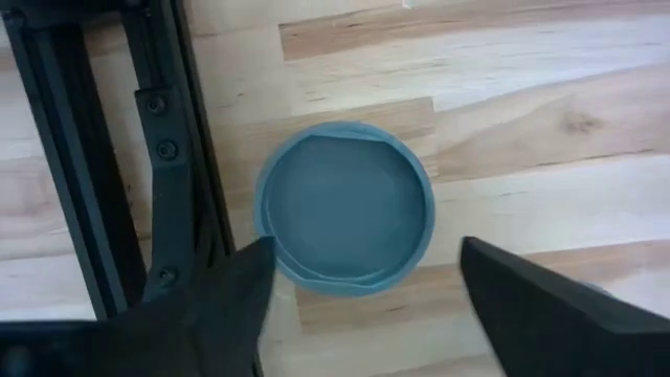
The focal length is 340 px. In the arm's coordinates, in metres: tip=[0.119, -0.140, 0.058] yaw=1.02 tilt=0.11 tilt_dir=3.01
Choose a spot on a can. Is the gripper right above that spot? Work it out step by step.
Can: at (345, 204)
Going straight down, the gripper lands at: (367, 230)
Error right in the picture ≈ -0.008 m
Error up in the picture ≈ 0.009 m
Picture right, in the arm's axes = (cos(yaw), sin(yaw)) = (cos(1.02), sin(1.02)) = (0.523, 0.852)
Picture up, in the arm's axes = (-sin(yaw), cos(yaw)) = (-0.852, 0.523)
Move = error right · picture right + error up · picture up = -0.008 · (0.523, 0.852) + 0.009 · (-0.852, 0.523) = (-0.012, -0.002) m
New position = tip + move = (0.119, -0.140) + (-0.012, -0.002) = (0.107, -0.142) m
Length of the move = √((-0.012)² + (-0.002)²) = 0.012 m
Lined up (within 0.02 m)? 0.012 < 0.02, so yes
